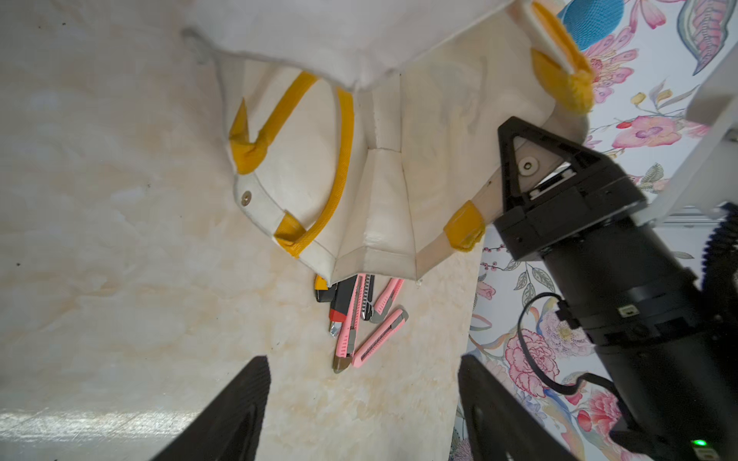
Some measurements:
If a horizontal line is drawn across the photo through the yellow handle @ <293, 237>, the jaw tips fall below it.
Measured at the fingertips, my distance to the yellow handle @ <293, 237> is 161 millimeters.
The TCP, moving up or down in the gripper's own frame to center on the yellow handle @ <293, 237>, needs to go 29 millimeters down.
